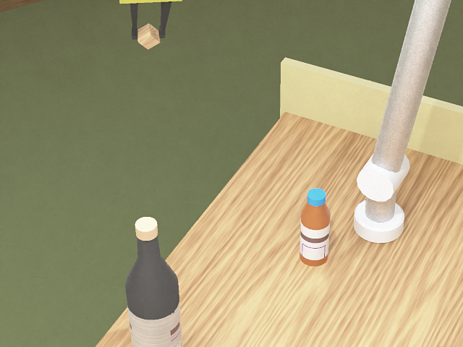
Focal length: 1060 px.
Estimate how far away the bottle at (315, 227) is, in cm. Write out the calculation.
Actual size ≈ 4.8 cm
Endpoints: (300, 226), (329, 228)
Size in the image = √((329 - 300)² + (228 - 226)²) = 29 px
Distance from the camera = focal length · actual size / size in the image = 1060 · 4.8 / 29 = 175.4 cm
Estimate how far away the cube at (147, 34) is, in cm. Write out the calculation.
Actual size ≈ 3.9 cm
Endpoints: (142, 26), (154, 46)
Size in the image = √((154 - 142)² + (46 - 26)²) = 23 px
Distance from the camera = focal length · actual size / size in the image = 1060 · 3.9 / 23 = 179.7 cm
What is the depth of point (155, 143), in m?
3.320
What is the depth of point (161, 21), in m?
1.842
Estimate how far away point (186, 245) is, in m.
1.840
